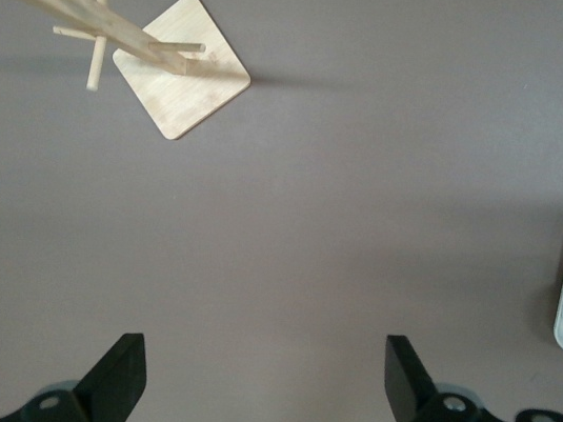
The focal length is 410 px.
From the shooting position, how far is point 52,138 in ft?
2.157

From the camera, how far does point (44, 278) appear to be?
694 millimetres

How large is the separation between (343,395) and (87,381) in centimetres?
61.5

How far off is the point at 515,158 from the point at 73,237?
0.699 meters

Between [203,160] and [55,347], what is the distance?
421mm

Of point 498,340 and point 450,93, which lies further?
point 498,340

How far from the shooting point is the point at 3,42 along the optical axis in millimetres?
644

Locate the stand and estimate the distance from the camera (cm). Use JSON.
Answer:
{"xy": [182, 67], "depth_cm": 59.1}

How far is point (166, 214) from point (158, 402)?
12.86 inches

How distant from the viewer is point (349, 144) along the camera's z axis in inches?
23.77

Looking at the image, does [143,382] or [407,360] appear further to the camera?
[143,382]

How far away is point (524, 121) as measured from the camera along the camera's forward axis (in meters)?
0.570

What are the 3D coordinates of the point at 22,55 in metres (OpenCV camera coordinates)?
(-0.409, -0.246, 0.644)

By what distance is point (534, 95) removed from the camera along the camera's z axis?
1.848 ft

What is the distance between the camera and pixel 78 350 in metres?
0.706

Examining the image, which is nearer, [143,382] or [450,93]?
[143,382]

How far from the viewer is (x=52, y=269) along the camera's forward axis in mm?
690

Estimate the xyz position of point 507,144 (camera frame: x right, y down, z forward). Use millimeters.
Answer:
(327, -96, 577)
